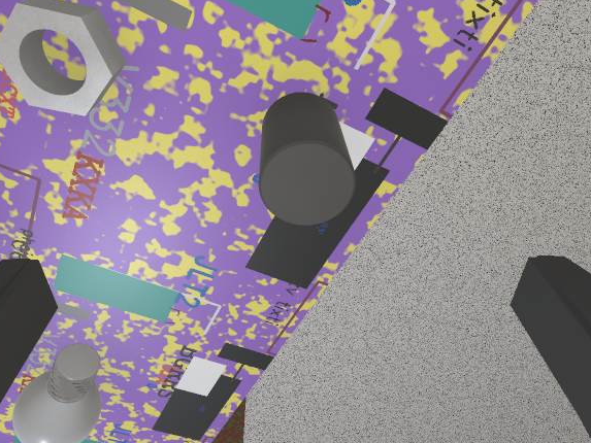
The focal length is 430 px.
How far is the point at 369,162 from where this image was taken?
0.722ft

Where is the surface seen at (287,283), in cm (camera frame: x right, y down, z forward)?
(-0.5, 3.8, 26.5)

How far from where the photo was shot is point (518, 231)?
1.136m

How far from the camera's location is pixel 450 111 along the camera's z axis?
20.7 centimetres

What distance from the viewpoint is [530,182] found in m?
1.055

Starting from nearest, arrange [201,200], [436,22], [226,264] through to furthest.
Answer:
[436,22] < [201,200] < [226,264]

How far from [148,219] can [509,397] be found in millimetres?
1690

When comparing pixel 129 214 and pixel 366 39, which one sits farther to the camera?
pixel 129 214

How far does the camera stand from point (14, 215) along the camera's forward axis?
230 mm

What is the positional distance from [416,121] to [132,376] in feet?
0.847

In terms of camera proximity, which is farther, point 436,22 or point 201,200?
point 201,200

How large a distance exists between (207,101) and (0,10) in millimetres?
88

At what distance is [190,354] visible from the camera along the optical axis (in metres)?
0.299

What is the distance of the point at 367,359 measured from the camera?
55.45 inches

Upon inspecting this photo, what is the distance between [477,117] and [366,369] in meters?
0.879

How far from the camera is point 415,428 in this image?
1652mm

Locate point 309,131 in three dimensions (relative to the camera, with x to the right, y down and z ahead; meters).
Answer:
(0.005, -0.033, 0.160)
